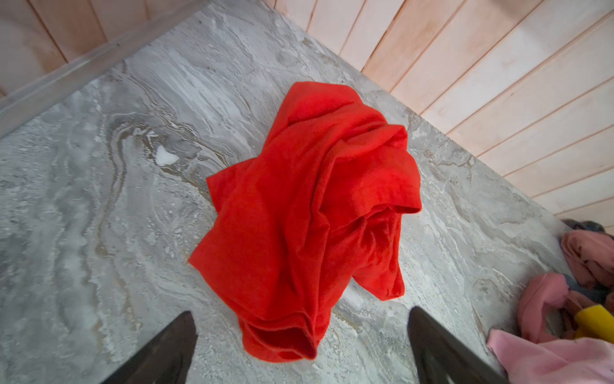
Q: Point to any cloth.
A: column 309, row 226
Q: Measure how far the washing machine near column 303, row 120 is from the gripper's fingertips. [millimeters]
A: I don't see a washing machine.
